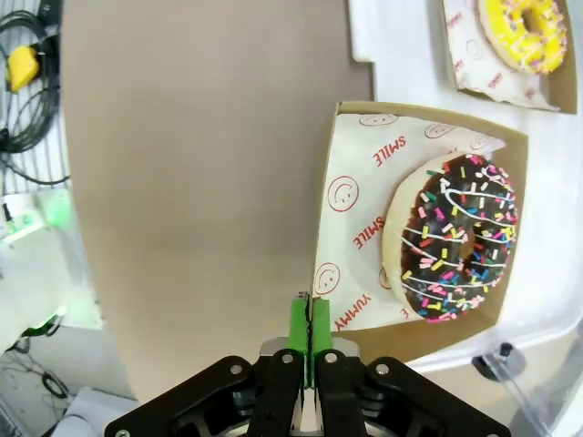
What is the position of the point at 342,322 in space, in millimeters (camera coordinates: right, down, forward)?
(28, 54, 179)

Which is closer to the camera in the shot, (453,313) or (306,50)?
(453,313)

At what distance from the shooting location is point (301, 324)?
124 millimetres

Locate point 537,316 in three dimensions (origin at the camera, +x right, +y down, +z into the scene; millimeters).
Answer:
(290, 107, 304)

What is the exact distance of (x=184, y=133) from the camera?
0.819 ft

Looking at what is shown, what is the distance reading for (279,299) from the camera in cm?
29.6

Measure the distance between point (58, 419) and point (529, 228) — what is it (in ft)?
8.767

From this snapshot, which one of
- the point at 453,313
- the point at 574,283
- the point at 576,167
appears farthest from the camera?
the point at 574,283

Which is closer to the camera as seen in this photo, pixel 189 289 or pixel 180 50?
pixel 180 50

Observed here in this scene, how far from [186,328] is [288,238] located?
14.0 centimetres

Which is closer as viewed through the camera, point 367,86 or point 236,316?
point 367,86

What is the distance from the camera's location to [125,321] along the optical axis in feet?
1.008

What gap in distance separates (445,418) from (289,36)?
25.5 centimetres

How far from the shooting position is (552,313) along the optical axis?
30.5cm

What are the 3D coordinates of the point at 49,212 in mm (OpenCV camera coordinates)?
(-369, -20, 407)

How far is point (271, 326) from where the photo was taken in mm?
306

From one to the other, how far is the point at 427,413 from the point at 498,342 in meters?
0.293

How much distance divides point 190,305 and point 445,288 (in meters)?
0.231

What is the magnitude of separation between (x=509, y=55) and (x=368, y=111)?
0.171 metres

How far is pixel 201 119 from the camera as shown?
0.247 meters

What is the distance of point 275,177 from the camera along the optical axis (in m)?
0.262

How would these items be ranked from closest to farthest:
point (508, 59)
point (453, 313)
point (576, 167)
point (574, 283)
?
point (453, 313) < point (508, 59) < point (576, 167) < point (574, 283)

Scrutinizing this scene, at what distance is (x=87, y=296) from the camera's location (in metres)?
0.458
